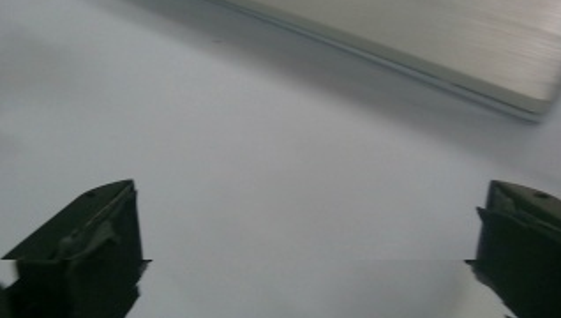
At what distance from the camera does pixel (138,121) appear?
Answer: 24.7 centimeters
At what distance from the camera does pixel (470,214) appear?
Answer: 19.0 centimeters
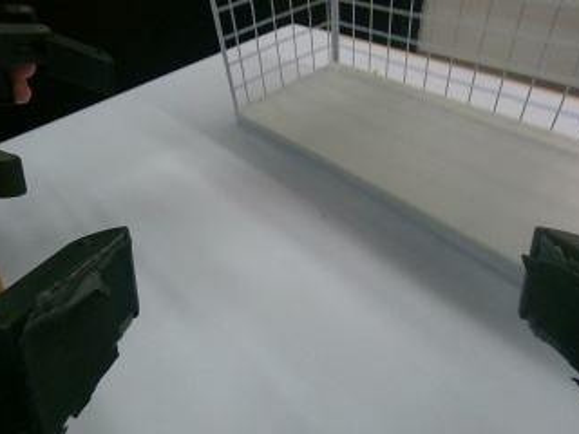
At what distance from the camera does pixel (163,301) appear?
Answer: 27.2 centimeters
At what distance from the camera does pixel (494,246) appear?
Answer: 25.2 centimeters
